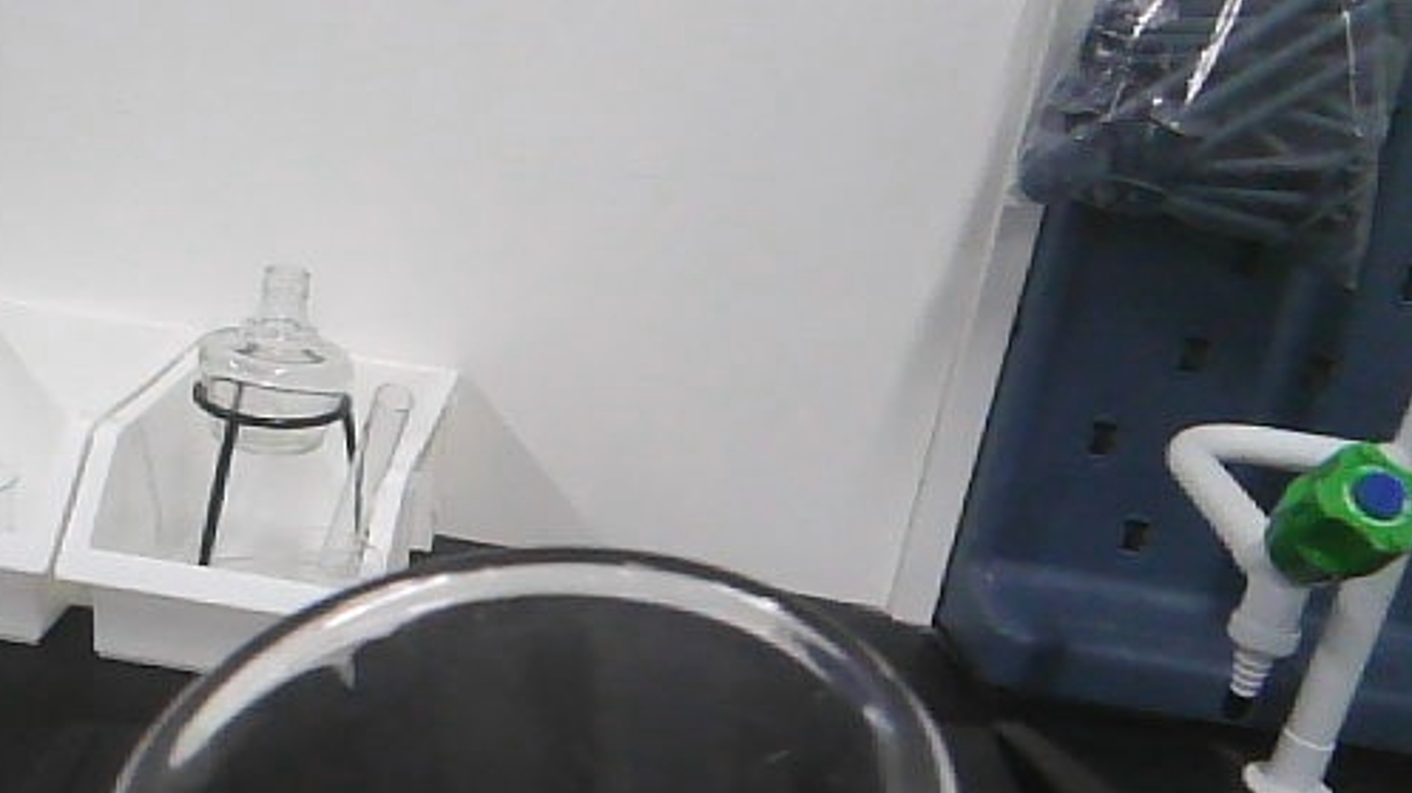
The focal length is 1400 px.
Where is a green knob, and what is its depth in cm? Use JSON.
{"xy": [1348, 515], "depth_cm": 47.8}
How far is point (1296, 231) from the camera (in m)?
0.702
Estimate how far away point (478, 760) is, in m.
0.113
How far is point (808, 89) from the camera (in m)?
0.784
